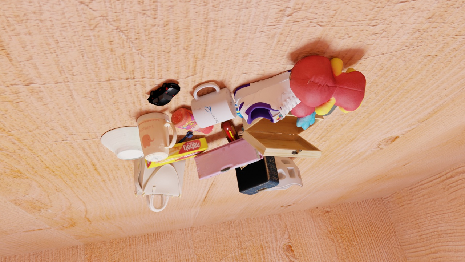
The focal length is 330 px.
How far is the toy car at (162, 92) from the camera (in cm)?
83.1
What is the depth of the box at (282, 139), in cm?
106.9
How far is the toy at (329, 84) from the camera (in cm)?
82.8
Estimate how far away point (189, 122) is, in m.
0.960
